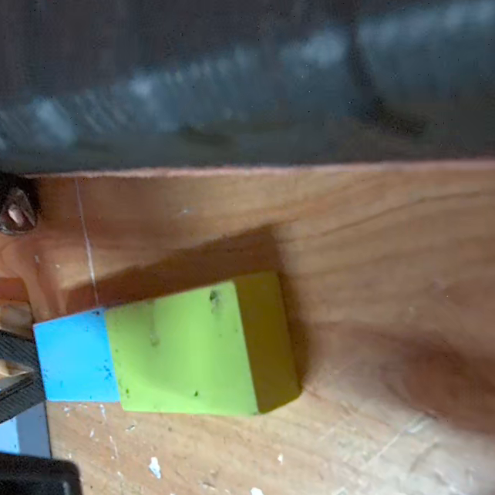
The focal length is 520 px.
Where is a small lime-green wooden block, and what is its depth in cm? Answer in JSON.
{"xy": [203, 347], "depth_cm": 12.7}
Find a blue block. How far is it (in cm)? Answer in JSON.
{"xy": [74, 353], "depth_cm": 17.7}
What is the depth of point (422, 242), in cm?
10.0
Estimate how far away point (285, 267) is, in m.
0.12
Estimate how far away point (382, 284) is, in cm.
10.7
